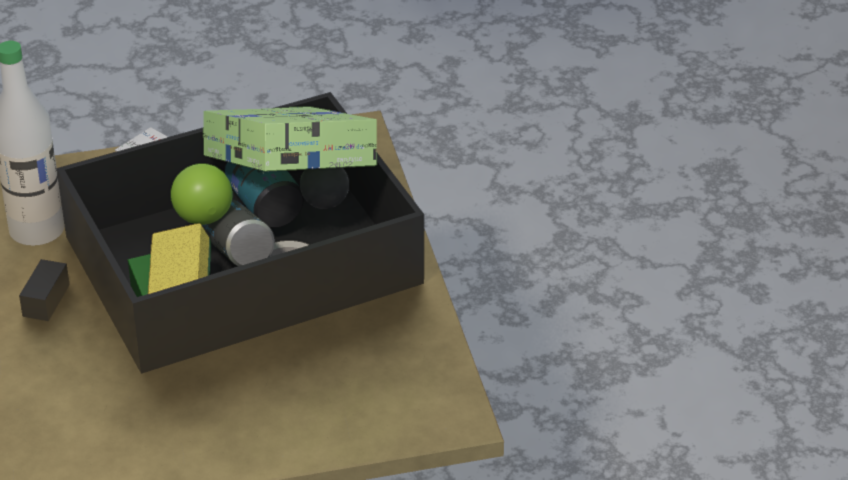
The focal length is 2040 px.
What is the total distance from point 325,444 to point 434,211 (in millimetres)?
1383

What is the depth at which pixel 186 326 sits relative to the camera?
8.465 feet

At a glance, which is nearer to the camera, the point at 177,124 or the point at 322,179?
the point at 322,179

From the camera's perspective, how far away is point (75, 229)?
2721 mm

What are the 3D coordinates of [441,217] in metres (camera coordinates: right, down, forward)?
(0.033, -0.042, 3.828)

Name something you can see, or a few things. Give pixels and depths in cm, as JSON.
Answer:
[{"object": "can", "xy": [266, 193], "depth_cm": 272.7}, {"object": "sponge", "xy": [179, 257], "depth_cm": 261.7}]

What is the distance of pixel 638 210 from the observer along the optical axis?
3846mm

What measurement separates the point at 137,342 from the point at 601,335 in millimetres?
1223

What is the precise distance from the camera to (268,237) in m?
2.675

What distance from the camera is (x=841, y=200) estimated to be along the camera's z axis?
387.2 centimetres

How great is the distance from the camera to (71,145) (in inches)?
157.19

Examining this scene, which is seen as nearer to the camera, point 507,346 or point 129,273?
point 129,273

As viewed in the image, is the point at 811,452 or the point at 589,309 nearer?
the point at 811,452

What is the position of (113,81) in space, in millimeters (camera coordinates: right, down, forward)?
(-632, -323, 4157)

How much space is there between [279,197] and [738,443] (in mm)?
1037

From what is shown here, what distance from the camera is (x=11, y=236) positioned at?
279.7 centimetres

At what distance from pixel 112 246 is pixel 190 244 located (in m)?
0.199

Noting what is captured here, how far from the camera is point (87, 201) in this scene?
9.083 feet
